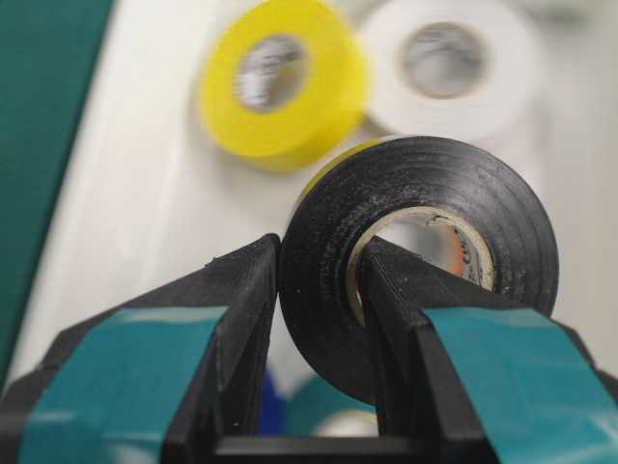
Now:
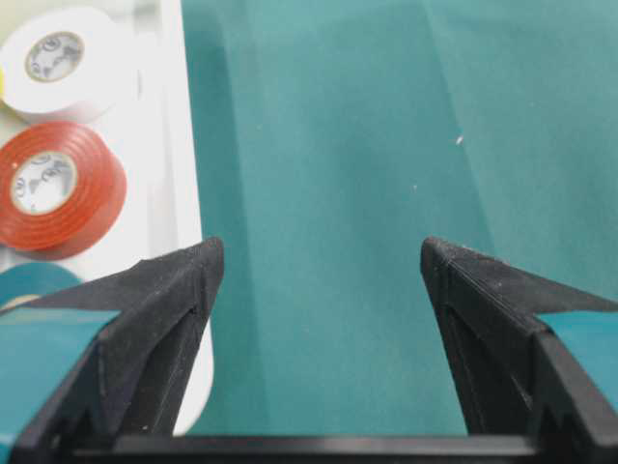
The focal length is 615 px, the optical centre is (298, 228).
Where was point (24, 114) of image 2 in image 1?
[391, 133]
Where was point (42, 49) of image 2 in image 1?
[427, 39]
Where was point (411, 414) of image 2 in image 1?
out of view
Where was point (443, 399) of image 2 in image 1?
out of view
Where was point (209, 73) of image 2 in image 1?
out of view
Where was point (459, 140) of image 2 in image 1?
out of view
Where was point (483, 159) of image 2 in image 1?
out of view
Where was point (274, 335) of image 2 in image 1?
out of view
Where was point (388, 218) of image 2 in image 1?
out of view
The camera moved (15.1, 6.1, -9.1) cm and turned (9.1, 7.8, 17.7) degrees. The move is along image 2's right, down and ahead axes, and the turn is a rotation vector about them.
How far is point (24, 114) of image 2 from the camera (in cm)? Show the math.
In image 1: (391, 133)
Lens distortion: small
With the camera's turn undone = (391, 133) rotated by (-9.1, -7.8, -17.7) degrees = (289, 220)
Parallax in x = 289 - 24 = 265 px
Pixels from centre = 289 - 298 = -9 px
Depth = (focal length · move right - pixels from centre · move ahead) / parallax = (615 · 15.1 - (-9) · (-9.1)) / 265 = (9286.5 - 81.9) / 265 = 9204.6 / 265 = 34.7 cm
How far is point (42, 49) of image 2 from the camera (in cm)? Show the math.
In image 1: (427, 39)
Lens distortion: small
With the camera's turn undone = (427, 39) rotated by (-9.1, -7.8, -17.7) degrees = (294, 126)
Parallax in x = 294 - 42 = 252 px
Pixels from centre = 294 - 298 = -4 px
Depth = (focal length · move right - pixels from centre · move ahead) / parallax = (615 · 15.1 - (-4) · (-9.1)) / 252 = (9286.5 - 36.4) / 252 = 9250.1 / 252 = 36.7 cm
